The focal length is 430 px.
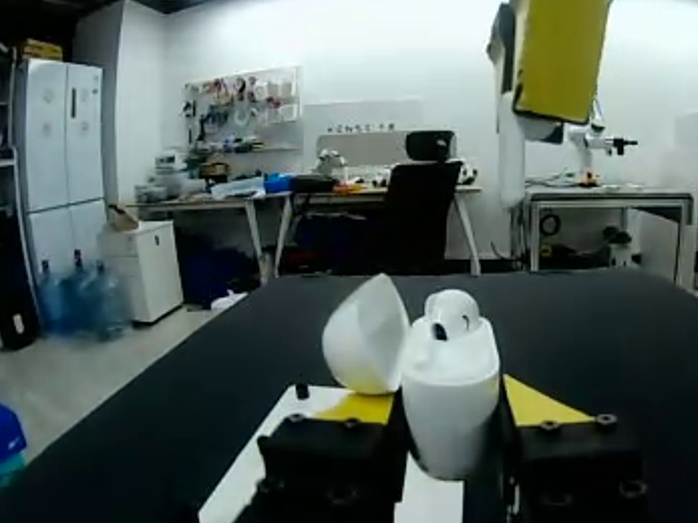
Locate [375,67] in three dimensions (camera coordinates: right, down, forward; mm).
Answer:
(145, -1444, 2952)

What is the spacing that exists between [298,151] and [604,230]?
7.895ft

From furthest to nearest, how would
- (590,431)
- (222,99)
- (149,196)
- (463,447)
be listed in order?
(222,99) > (149,196) > (463,447) > (590,431)

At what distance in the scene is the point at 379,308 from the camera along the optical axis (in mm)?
122

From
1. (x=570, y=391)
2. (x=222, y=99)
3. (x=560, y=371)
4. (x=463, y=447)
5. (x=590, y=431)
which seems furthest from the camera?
(x=222, y=99)

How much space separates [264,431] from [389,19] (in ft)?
10.551

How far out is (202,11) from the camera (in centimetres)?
328.1

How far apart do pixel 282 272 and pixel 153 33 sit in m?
2.622

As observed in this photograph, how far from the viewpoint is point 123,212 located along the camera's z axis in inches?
97.44

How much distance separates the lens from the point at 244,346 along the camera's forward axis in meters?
0.492

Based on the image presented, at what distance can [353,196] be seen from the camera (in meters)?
2.588

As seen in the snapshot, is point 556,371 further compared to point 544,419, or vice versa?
point 556,371

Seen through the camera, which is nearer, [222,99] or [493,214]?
[493,214]

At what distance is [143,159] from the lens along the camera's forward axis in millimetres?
3409

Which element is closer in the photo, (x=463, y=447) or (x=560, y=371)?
(x=463, y=447)

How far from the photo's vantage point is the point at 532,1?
0.080 meters

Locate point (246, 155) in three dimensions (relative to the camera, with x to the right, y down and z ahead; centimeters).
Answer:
(-87.4, -83.7, 337.4)

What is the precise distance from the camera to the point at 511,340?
0.442 meters

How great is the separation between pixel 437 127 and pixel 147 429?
115.32 inches

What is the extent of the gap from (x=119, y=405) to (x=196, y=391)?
0.086 metres

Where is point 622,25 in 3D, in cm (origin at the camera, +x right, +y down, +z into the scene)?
(196.4, -178.9, 232.4)

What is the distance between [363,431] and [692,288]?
10.284 ft

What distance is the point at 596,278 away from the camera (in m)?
0.602
